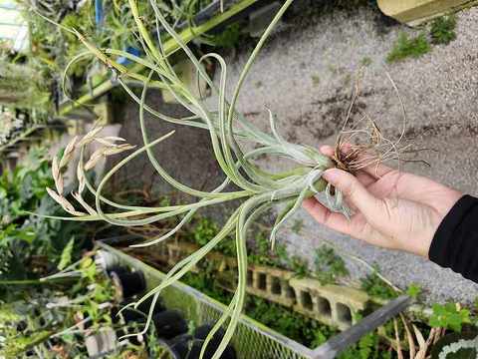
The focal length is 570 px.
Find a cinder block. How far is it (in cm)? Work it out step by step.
Pixel: (328, 302)
Edge pixels: (290, 284), (362, 309)
Span in pixels = sqrt((362 - 290)^2 + (309 - 284)^2) = 76 px
Physical span ≈ 29.1 cm
Distance from the camera = focal length * physical span / span in pixels = 570 * 29.1 / 76 = 218.2 cm
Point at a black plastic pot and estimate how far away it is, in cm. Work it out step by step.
Pixel: (128, 282)
Edge pixels: (110, 275), (145, 288)
Span in pixels = sqrt((145 - 110)^2 + (288 - 275)^2) = 37 px
Physical span ≈ 17.1 cm
Distance from the camera = focal length * physical span / span in pixels = 570 * 17.1 / 37 = 263.4 cm
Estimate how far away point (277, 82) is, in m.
2.347
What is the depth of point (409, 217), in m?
1.412
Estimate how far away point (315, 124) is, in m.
2.209
